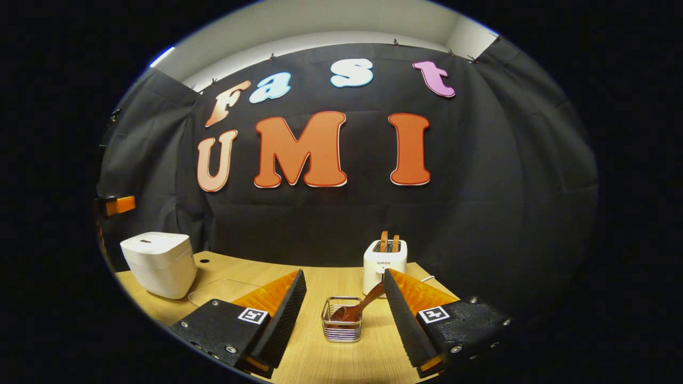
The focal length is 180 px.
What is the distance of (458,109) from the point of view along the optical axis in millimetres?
517

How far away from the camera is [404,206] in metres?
0.551

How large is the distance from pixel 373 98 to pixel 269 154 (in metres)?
0.446

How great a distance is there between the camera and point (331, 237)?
578 mm

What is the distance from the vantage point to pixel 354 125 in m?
0.528

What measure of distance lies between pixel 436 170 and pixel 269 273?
0.737 metres

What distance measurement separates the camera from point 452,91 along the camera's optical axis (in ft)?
1.704

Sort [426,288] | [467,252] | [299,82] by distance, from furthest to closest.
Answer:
[299,82] > [467,252] > [426,288]

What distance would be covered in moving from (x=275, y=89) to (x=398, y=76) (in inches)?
21.52

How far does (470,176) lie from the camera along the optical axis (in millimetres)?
505

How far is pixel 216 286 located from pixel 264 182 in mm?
445

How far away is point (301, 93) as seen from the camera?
0.554m

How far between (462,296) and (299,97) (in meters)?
1.114

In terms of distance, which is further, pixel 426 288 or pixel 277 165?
pixel 277 165

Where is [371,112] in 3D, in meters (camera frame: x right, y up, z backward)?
(0.102, 0.334, -0.527)

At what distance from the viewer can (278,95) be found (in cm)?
56.5

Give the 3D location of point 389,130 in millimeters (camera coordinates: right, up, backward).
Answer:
(161, 254, -527)

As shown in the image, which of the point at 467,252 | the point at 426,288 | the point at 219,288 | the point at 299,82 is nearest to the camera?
the point at 426,288

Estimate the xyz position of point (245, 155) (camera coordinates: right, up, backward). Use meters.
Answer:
(-0.365, 0.175, -0.549)

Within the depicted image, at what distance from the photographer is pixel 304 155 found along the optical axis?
535mm

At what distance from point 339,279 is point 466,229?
0.497 metres

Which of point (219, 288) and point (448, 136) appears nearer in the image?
point (219, 288)

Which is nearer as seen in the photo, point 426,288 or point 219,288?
point 426,288
